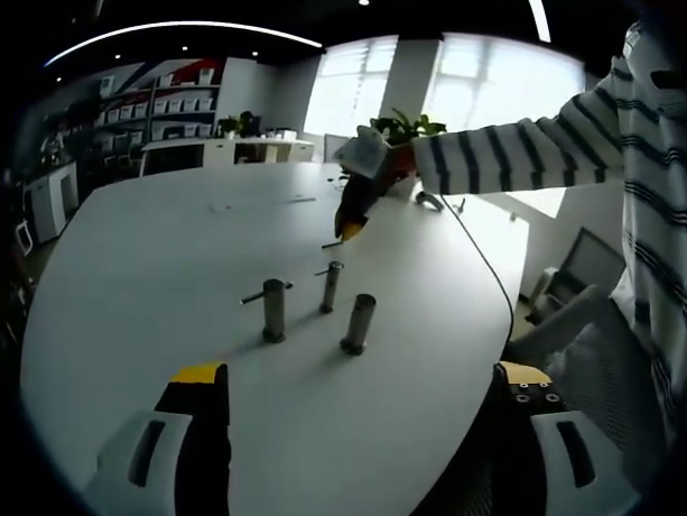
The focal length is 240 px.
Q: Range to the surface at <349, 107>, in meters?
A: 3.18 m
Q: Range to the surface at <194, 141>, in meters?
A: 2.38 m
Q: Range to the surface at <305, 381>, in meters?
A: 0.19 m
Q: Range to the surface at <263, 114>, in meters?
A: 4.59 m
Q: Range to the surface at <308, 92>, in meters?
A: 3.69 m
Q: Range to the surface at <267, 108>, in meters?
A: 4.56 m
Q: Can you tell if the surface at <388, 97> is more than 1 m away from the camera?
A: Yes
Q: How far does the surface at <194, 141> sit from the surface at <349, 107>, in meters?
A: 2.33 m
